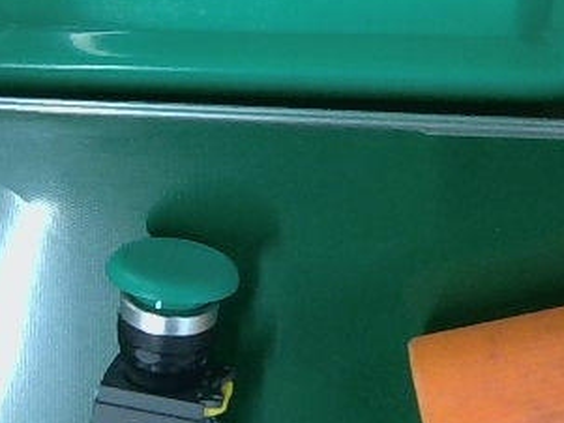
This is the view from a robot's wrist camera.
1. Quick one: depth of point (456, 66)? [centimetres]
The depth is 29.8 centimetres.
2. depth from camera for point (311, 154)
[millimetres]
The depth is 261 millimetres.
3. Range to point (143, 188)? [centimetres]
I'd estimate 26.9 centimetres.
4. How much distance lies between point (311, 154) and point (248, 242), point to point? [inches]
roughly 1.3 inches
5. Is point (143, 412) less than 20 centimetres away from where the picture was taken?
No
